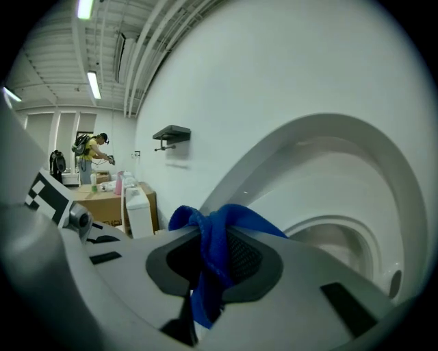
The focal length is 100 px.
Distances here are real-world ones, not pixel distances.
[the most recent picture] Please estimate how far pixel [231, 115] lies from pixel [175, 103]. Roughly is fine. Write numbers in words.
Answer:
Fifty-one centimetres.
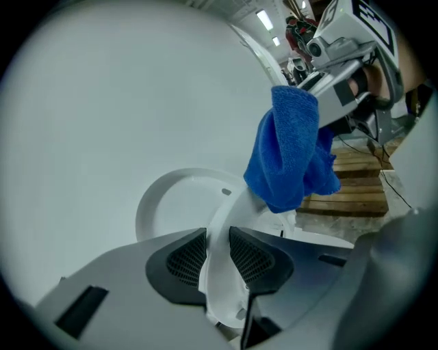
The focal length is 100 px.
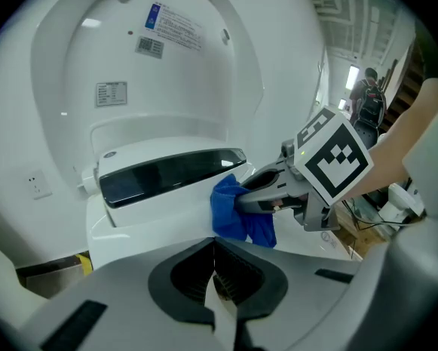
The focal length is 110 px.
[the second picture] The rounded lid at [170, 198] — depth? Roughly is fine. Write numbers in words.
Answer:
Twenty-five centimetres.
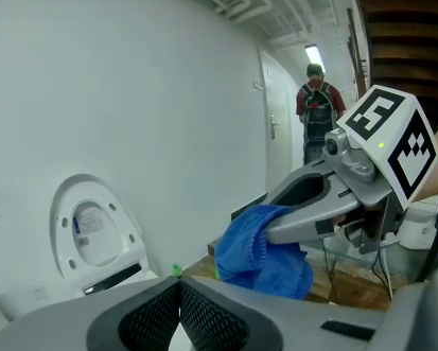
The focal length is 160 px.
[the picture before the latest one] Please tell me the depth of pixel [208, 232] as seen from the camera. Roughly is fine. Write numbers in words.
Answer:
Sixteen centimetres.
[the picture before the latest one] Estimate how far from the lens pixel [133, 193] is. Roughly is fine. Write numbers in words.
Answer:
Eleven centimetres.
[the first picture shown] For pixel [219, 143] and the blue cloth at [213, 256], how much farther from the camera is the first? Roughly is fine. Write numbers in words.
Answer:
Twenty-five centimetres.
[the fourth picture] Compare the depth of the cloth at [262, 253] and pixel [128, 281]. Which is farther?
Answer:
Pixel [128, 281].
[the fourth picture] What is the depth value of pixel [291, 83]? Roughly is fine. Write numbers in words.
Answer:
Three hundred fourteen centimetres.
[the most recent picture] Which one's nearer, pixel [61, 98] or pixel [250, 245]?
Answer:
Pixel [250, 245].
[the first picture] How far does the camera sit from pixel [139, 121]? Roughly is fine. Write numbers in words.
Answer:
Two hundred twenty-one centimetres.
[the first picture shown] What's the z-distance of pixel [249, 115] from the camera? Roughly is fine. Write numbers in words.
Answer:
Twenty-five centimetres.
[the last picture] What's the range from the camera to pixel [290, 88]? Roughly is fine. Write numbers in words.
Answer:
Three hundred one centimetres.
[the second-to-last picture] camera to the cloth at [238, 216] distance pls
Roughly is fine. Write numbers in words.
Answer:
Seventeen centimetres.
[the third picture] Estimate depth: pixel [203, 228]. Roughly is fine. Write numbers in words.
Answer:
Sixteen centimetres.
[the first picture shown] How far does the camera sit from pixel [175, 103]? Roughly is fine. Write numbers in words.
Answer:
Fifty-eight centimetres.
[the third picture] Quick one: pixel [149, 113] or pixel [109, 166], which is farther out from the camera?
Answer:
Pixel [149, 113].
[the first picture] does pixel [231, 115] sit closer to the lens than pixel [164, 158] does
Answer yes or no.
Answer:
Yes.
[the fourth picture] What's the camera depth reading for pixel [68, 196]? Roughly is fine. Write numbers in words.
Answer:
Fifty-two centimetres.
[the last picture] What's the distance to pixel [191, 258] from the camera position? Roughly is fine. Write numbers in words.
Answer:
One hundred twenty-six centimetres.
